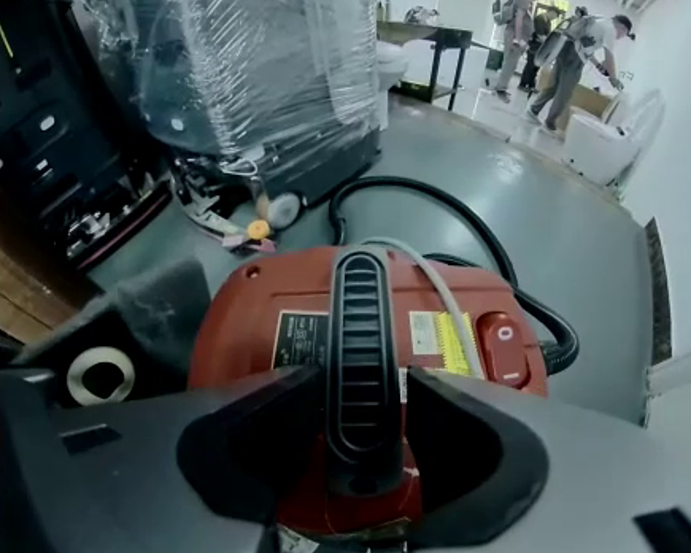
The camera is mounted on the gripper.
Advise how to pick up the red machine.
grip the black handle on top
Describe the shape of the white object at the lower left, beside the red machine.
a round ring
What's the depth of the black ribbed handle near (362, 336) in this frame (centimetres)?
11.4 cm
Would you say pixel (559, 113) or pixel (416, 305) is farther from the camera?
pixel (559, 113)
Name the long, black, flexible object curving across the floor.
a hose
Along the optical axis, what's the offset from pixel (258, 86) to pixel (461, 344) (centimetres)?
-27.8 cm
